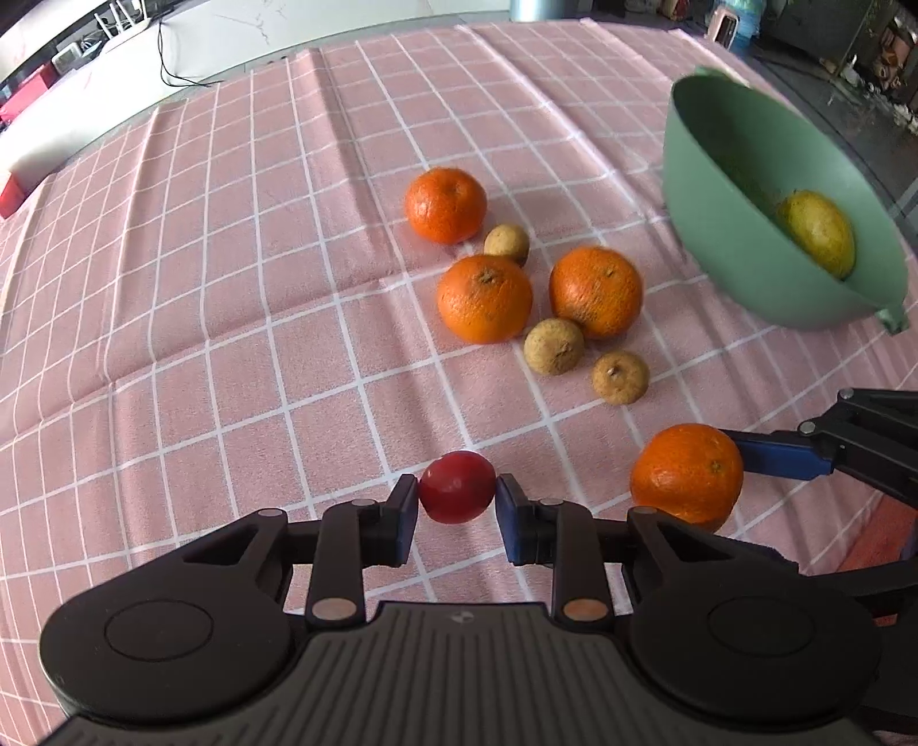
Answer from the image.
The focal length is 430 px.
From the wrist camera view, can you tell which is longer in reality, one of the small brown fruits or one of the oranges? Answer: one of the oranges
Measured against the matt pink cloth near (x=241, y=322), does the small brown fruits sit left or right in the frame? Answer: right
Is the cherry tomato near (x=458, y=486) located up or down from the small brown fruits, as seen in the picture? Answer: down
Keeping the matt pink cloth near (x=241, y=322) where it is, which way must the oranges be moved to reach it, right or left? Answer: left
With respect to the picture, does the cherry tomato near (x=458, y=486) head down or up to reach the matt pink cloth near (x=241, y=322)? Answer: up
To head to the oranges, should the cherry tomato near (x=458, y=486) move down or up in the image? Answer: up
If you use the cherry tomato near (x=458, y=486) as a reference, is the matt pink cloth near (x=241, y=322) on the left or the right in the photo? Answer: left
